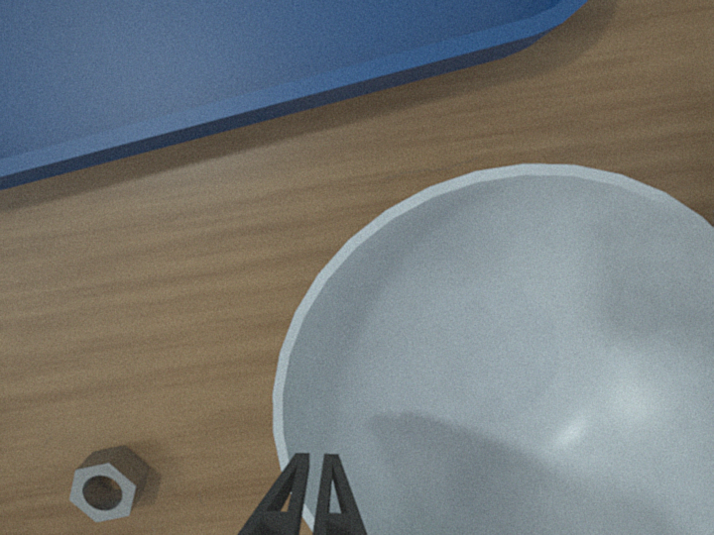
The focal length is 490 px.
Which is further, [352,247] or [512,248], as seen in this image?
[512,248]

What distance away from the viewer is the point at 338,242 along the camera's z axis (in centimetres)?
19.4

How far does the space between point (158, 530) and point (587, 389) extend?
0.200m

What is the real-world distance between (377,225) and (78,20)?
0.137 m

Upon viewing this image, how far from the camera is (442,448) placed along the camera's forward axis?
204 millimetres

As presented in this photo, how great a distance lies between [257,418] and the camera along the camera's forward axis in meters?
0.210

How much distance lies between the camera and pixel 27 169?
0.518ft

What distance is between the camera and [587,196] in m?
0.149

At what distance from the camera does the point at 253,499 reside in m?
0.219

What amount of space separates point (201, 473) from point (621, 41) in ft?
0.799

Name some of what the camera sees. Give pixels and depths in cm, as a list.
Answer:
- nut (104, 495): 21.3 cm
- bowl (512, 361): 19.9 cm

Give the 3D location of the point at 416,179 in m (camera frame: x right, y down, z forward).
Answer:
(0.023, -0.034, 0.188)

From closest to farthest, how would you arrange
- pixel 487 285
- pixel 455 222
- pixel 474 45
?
pixel 474 45 < pixel 455 222 < pixel 487 285

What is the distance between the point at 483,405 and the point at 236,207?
13.0 centimetres

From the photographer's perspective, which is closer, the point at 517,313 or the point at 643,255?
the point at 643,255

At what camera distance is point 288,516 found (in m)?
0.117

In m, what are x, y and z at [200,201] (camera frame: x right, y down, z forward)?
(-0.062, -0.026, 0.191)

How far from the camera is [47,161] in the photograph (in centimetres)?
15.7
